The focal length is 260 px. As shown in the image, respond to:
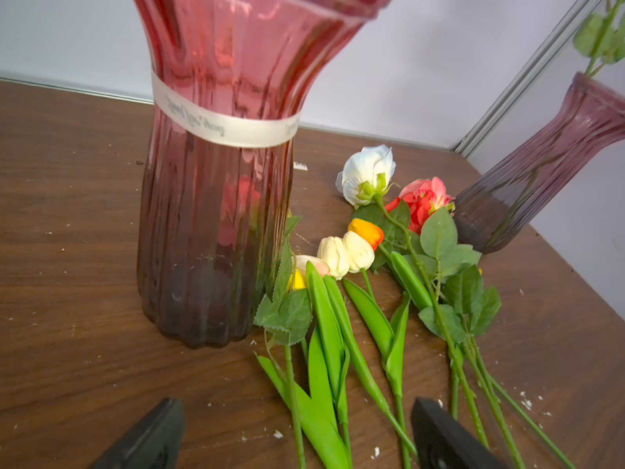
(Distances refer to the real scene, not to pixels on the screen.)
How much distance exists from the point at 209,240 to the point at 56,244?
0.18 metres

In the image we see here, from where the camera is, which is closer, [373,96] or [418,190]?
[418,190]

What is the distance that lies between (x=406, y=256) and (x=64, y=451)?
327 mm

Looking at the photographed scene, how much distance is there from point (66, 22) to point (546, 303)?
0.75 metres

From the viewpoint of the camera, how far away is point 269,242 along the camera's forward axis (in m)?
0.15

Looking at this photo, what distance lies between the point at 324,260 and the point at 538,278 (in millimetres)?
420

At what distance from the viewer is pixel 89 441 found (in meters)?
0.14

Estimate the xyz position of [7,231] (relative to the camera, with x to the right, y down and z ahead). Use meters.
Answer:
(-0.249, -0.003, 0.197)

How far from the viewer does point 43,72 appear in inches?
13.29

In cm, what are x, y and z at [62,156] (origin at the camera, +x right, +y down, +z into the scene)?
(-26.2, -7.7, 26.3)

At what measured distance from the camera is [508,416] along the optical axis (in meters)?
0.27

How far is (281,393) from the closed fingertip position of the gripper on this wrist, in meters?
0.10

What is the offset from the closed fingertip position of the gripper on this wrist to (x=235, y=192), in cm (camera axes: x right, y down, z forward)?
(-2.8, -7.4, 2.4)

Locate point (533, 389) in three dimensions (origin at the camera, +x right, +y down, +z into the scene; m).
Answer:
(0.249, 0.164, 0.305)

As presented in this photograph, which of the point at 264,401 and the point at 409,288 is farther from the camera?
the point at 409,288

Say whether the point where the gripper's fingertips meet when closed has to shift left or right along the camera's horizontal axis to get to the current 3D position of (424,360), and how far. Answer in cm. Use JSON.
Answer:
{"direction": "right", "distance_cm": 12.1}

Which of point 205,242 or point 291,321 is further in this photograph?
point 291,321

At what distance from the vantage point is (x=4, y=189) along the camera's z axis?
219 millimetres

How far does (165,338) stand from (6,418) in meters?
0.09

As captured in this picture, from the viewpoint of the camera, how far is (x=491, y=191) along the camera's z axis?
0.41 metres

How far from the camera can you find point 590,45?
339 millimetres

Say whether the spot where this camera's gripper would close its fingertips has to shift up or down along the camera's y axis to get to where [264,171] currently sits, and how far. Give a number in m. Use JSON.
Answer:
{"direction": "up", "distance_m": 0.082}

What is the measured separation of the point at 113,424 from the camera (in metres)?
0.15

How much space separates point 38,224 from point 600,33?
59.7 centimetres

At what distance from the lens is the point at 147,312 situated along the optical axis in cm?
17.1

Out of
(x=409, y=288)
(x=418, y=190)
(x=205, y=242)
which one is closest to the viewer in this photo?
(x=205, y=242)

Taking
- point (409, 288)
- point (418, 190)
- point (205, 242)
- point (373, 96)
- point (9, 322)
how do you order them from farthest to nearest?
point (373, 96)
point (418, 190)
point (409, 288)
point (9, 322)
point (205, 242)
